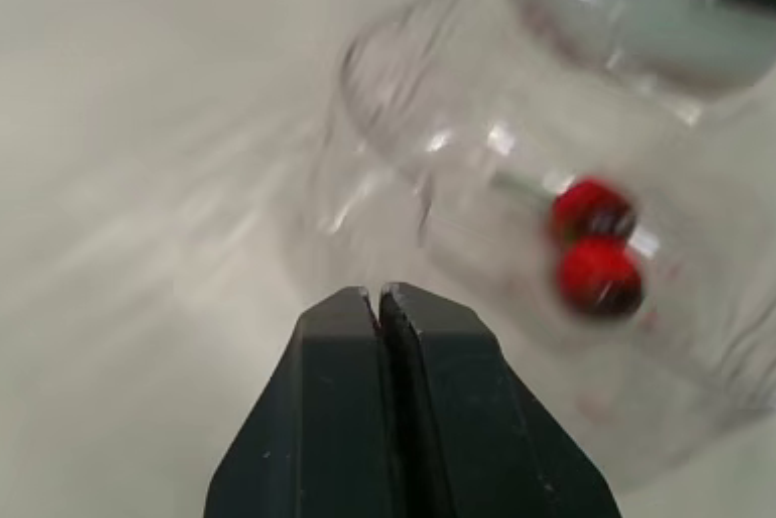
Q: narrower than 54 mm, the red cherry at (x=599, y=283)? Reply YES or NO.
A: YES
